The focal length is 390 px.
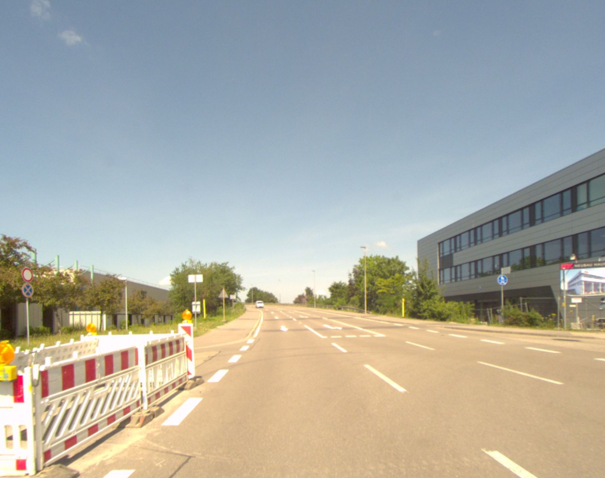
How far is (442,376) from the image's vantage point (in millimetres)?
8437

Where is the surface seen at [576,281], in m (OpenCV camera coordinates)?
(15.80, 2.57, 22.64)

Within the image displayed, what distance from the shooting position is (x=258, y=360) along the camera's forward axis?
38.3 feet

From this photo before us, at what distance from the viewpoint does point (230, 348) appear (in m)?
15.3

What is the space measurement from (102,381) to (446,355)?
1086 cm

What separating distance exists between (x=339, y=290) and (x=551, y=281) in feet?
137

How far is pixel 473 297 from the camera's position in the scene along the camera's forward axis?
5144 cm

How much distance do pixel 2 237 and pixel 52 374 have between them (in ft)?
55.3

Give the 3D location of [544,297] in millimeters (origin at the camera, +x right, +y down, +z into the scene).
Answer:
(23938, 5910, 38507)

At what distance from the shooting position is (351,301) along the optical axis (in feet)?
208

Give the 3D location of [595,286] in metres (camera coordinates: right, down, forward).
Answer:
(16.49, 2.80, 22.11)

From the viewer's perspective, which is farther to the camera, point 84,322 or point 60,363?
point 84,322

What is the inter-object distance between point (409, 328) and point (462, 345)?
9.74 metres

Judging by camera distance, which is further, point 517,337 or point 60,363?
point 517,337

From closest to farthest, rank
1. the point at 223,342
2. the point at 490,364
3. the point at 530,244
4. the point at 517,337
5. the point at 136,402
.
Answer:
the point at 136,402 → the point at 490,364 → the point at 223,342 → the point at 517,337 → the point at 530,244

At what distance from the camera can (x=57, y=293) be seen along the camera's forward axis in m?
25.5

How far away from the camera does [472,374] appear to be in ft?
28.4

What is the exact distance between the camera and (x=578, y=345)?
15.7 m

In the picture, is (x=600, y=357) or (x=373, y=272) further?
(x=373, y=272)

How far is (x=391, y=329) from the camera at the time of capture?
24.3 meters

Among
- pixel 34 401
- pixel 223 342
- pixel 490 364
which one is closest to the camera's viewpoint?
pixel 34 401

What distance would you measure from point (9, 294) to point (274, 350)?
1602 cm

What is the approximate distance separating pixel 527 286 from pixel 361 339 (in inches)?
1216
